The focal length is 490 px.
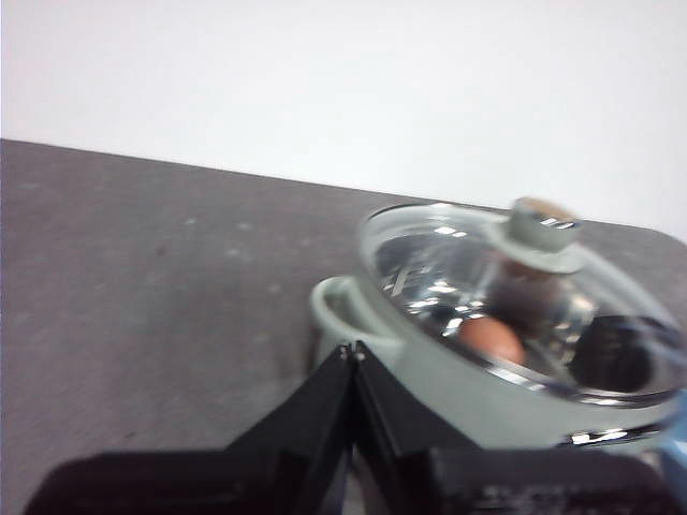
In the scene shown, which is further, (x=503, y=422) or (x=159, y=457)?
(x=503, y=422)

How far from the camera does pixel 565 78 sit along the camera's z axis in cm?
85.6

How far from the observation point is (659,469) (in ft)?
1.200

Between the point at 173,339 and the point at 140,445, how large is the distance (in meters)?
0.110

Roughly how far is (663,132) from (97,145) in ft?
3.385

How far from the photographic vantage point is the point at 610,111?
0.914 metres

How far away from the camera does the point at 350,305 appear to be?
0.318 metres

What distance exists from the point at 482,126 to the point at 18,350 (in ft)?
2.509

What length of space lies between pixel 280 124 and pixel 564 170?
0.568 meters

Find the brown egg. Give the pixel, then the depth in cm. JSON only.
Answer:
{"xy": [493, 339], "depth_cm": 37.2}

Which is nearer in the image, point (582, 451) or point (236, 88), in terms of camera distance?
point (582, 451)

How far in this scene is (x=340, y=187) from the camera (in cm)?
85.0

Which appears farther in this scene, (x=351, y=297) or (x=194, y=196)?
(x=194, y=196)

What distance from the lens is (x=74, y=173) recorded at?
64.9 centimetres

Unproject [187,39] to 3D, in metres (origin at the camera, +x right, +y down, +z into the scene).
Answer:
(-0.230, -0.307, 0.686)

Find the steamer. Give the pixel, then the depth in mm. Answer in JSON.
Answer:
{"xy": [429, 366], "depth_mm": 272}

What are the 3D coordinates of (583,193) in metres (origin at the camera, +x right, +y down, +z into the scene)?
(0.482, -0.134, 1.019)

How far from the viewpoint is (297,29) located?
71.4 cm

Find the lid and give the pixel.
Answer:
[515,291]

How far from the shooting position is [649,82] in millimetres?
896
